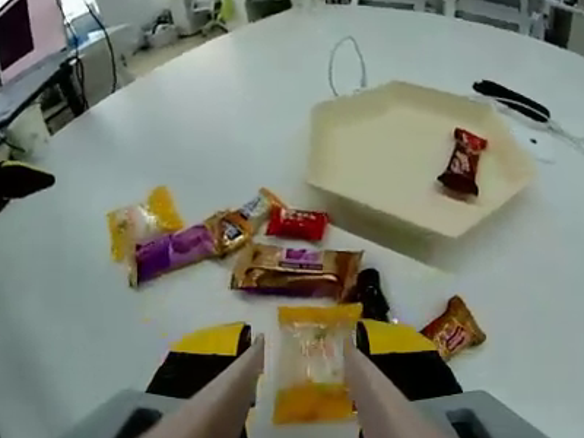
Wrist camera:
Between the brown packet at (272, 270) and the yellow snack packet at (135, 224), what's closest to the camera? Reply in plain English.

From the camera's viewpoint, the closer of the brown packet at (272, 270) and the yellow snack packet at (135, 224) is the brown packet.

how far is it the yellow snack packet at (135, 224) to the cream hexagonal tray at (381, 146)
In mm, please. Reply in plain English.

The cream hexagonal tray at (381, 146) lies at a distance from the yellow snack packet at (135, 224) of about 237 millimetres.

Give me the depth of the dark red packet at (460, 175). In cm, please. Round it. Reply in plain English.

The distance from the camera to the dark red packet at (460, 175) is 23 centimetres.

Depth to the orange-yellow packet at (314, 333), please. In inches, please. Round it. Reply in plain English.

The distance between the lens and the orange-yellow packet at (314, 333) is 6 inches.

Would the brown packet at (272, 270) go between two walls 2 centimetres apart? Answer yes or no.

No.

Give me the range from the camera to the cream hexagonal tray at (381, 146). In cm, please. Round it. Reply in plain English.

The distance between the lens and the cream hexagonal tray at (381, 146) is 29 centimetres.

